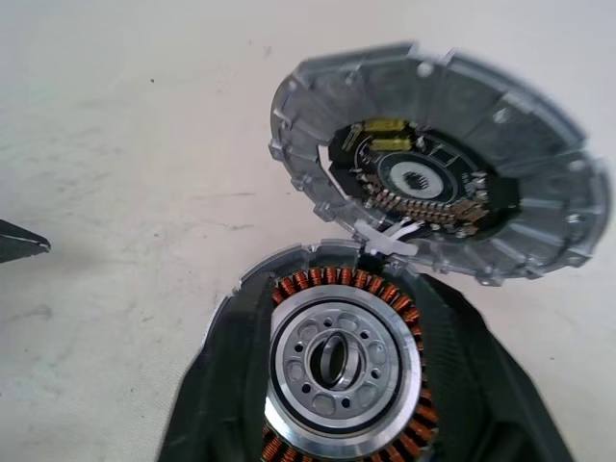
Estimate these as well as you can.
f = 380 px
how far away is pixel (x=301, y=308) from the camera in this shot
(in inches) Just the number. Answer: 5.6
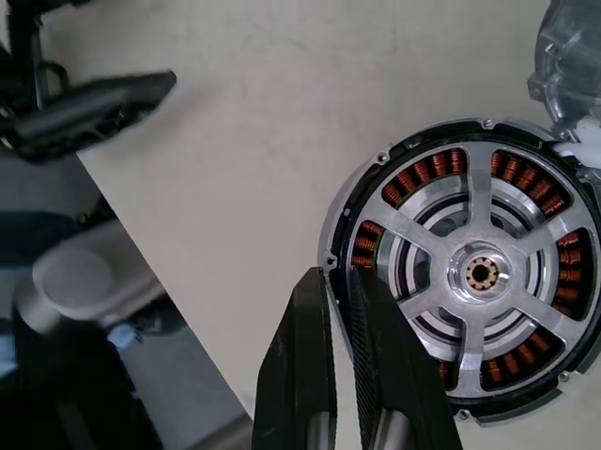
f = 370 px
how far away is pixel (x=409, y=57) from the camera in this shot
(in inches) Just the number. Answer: 6.4
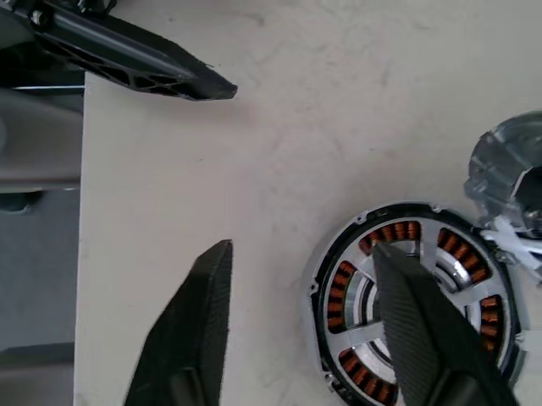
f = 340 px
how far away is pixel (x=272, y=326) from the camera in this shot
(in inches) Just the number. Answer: 5.9
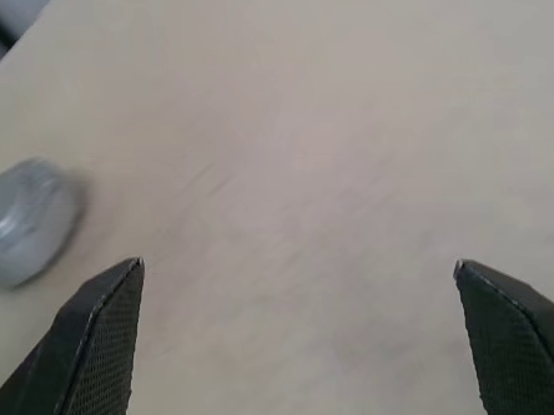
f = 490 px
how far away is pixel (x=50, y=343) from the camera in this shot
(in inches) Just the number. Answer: 2.8
